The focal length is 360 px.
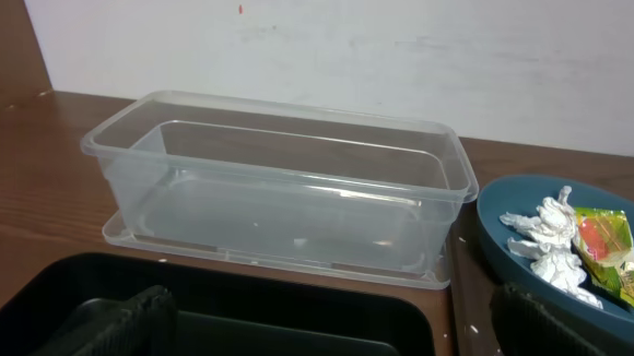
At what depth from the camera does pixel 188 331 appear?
26.2 cm

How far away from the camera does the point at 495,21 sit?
1.663 ft

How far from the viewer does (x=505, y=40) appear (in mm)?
517

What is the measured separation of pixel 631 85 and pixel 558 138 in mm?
122

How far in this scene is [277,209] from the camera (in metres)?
0.30

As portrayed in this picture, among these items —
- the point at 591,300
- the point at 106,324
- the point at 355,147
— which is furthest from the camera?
the point at 355,147

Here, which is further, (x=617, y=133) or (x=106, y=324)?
(x=617, y=133)

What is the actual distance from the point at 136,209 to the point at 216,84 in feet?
1.16

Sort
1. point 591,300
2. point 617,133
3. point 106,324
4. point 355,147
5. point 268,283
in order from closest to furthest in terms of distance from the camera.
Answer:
point 106,324, point 268,283, point 591,300, point 355,147, point 617,133

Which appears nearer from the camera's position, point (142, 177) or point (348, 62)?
point (142, 177)

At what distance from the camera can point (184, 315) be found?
0.27 m

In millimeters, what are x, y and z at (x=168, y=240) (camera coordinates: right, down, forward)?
(-138, 59, 337)

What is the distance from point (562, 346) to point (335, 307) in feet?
0.66

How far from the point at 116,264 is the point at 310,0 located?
1.460 feet

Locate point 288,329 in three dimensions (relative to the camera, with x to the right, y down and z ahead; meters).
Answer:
(-0.022, 0.114, 0.268)

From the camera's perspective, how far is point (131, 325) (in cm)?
7.7

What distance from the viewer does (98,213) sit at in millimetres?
376

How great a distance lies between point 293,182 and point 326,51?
13.96 inches

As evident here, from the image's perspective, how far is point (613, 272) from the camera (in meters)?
0.31

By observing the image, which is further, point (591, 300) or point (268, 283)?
point (591, 300)

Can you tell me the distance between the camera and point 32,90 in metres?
0.63

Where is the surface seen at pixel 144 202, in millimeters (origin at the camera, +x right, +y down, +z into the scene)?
(-149, 21, 313)

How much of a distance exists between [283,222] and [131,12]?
0.49 metres
